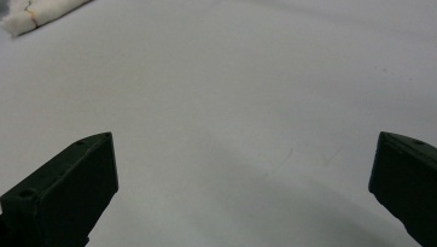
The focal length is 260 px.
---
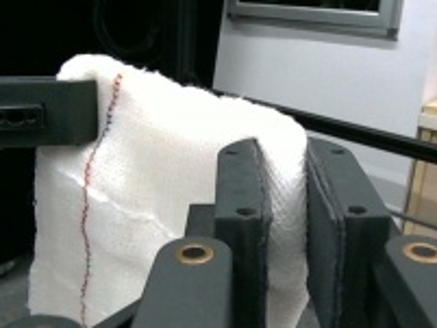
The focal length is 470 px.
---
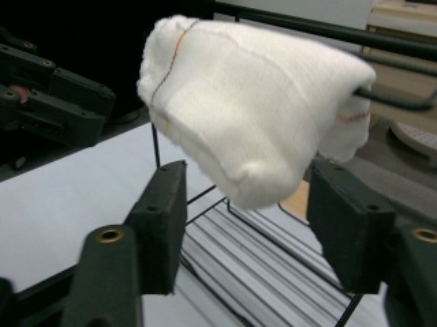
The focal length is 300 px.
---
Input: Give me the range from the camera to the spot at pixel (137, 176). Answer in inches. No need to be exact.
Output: 19
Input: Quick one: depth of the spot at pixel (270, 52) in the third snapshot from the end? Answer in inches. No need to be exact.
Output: 8
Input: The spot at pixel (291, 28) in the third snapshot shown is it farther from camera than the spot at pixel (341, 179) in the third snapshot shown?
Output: yes
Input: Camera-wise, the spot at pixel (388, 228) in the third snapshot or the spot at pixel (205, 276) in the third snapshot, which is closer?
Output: spot at pixel (388, 228) in the third snapshot
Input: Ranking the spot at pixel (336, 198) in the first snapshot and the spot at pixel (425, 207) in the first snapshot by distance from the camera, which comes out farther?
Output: spot at pixel (336, 198) in the first snapshot
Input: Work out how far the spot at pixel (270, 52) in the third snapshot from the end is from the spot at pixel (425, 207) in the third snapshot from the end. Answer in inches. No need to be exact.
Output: 6
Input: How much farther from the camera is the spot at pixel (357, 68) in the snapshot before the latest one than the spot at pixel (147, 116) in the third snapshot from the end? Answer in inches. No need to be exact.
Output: 48
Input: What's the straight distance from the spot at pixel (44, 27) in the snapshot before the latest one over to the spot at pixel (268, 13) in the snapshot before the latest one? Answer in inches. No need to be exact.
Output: 28
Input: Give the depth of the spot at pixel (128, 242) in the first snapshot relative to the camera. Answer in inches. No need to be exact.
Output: 5
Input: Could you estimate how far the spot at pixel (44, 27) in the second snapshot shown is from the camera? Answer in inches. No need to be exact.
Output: 54
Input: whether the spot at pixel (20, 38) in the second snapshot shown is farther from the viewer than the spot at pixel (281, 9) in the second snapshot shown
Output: no
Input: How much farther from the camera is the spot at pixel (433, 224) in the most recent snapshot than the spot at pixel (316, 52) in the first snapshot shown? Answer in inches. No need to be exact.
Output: 41
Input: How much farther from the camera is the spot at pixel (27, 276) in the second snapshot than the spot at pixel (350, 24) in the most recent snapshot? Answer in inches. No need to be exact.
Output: 23
